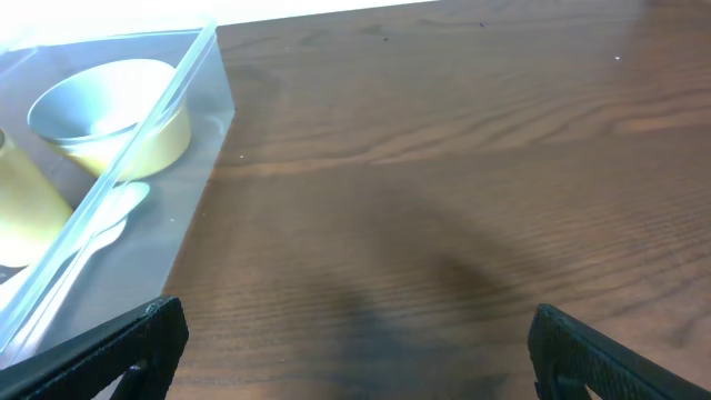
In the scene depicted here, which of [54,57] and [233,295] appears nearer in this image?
[233,295]

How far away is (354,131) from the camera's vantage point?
0.352 meters

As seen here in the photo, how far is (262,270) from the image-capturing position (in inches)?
10.14

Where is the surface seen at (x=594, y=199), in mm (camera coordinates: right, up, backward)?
(187, -1, -275)

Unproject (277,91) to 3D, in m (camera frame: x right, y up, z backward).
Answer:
(-0.086, 0.122, -0.411)

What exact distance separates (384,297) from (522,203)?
5.22 inches

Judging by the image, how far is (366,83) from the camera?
16.06 inches

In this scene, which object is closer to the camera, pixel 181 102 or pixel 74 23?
pixel 181 102

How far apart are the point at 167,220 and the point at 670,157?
421 mm

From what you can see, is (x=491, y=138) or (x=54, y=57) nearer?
(x=491, y=138)

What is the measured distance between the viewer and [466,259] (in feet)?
0.820

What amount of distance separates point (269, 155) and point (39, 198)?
0.562 feet

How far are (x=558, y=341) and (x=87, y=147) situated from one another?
1.051 ft

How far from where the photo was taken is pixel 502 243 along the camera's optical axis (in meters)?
0.256

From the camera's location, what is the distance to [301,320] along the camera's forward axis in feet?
0.757

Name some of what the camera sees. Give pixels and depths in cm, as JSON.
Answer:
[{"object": "pale blue round bowl", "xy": [109, 109], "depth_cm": 34.9}, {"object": "cream-coloured cup", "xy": [20, 190], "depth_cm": 22.9}]

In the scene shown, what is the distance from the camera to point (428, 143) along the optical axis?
0.333 m

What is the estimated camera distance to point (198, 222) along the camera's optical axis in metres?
0.292
